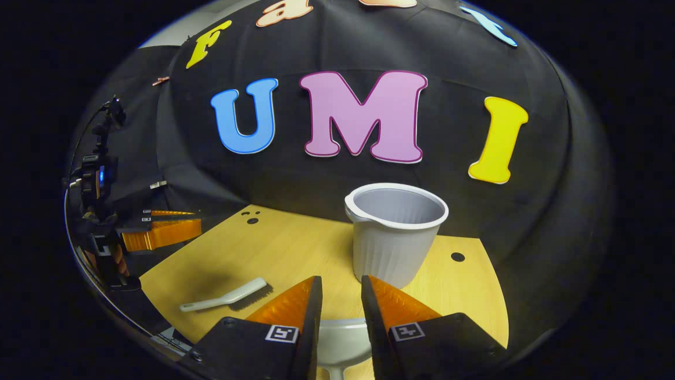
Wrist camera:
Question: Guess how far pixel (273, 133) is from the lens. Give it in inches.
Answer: ~23.3 inches

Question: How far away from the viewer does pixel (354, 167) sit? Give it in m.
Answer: ~0.582 meters

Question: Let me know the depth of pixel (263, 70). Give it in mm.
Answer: ~477 millimeters

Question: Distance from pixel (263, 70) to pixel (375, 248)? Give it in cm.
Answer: ~69.7 centimeters

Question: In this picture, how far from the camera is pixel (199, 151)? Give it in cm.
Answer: ~76.0 centimeters

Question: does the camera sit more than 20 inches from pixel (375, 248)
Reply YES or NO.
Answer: NO

